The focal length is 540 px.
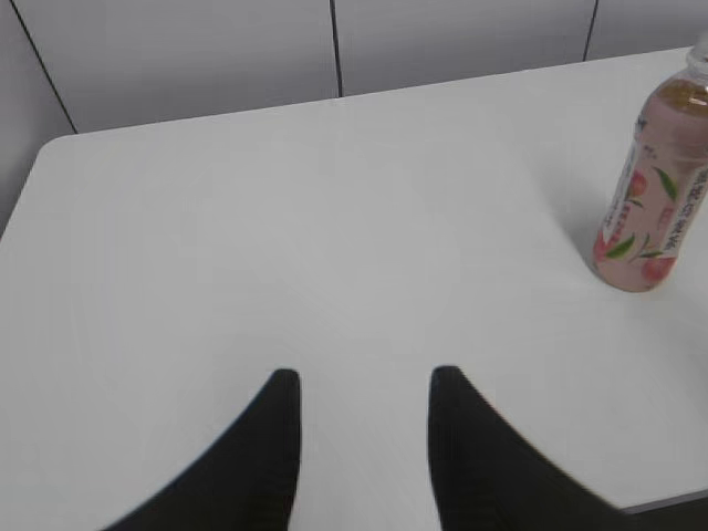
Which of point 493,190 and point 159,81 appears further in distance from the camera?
point 159,81

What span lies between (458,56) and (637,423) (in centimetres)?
60.8

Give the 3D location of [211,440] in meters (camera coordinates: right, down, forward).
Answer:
(-0.102, 0.140, 0.395)

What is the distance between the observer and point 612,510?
7.1 centimetres

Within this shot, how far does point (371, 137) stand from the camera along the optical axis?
2.189 ft

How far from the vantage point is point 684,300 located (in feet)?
1.502

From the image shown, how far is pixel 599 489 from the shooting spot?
353mm

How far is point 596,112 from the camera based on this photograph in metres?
0.673

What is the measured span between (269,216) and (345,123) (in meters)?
0.192

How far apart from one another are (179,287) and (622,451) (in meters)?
0.381

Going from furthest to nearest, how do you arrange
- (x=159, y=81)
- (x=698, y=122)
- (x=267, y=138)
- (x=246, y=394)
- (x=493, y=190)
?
(x=159, y=81) > (x=267, y=138) > (x=493, y=190) > (x=246, y=394) > (x=698, y=122)

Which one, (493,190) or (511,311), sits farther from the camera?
(493,190)

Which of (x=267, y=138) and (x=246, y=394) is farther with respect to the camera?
(x=267, y=138)

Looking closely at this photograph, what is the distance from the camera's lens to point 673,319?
44.5 centimetres

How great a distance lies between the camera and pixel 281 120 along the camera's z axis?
2.333ft

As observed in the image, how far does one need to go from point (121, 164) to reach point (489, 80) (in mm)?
492

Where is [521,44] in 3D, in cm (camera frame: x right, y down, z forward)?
(25.4, -30.6, 83.0)

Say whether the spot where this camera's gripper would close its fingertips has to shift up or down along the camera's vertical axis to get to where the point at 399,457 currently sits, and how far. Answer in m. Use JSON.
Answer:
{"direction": "down", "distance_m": 0.110}

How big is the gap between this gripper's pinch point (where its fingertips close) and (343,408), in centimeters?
29.8

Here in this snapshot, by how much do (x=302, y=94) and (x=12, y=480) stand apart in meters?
0.615

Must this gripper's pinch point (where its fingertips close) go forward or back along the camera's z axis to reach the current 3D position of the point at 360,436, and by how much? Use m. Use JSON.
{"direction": "forward", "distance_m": 0.269}

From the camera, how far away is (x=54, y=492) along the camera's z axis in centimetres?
37.4

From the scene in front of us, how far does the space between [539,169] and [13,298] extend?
21.35 inches

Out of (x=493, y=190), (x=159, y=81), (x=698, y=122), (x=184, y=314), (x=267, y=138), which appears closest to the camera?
(x=698, y=122)

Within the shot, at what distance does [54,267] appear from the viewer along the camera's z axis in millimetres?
536

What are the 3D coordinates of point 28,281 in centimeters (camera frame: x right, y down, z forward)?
(-31.0, 3.3, 52.4)

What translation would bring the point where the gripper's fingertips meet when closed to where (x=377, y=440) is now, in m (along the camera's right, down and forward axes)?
(0.014, 0.102, 0.266)
